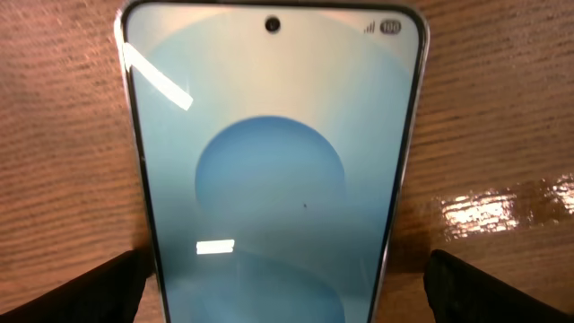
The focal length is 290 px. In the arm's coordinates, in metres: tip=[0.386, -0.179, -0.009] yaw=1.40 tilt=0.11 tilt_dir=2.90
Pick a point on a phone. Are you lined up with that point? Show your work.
Phone: at (272, 85)
Where the gripper would land: (284, 265)
Offset right in the picture ≈ -0.005 m
Offset up in the picture ≈ 0.057 m
Picture right, in the arm's axes = (cos(yaw), sin(yaw)) = (cos(1.40), sin(1.40)) = (0.170, 0.985)
Picture up, in the arm's axes = (-sin(yaw), cos(yaw)) = (-0.985, 0.170)
Move = offset right · picture right + offset up · picture up = -0.005 · (0.170, 0.985) + 0.057 · (-0.985, 0.170) = (-0.057, 0.005) m
Target = tip + move = (0.386, -0.179) + (-0.057, 0.005) = (0.329, -0.174) m
Distance to move = √((-0.057)² + 0.005²) = 0.057 m
Lined up (within 0.02 m)? 0.057 ≥ 0.02, so no
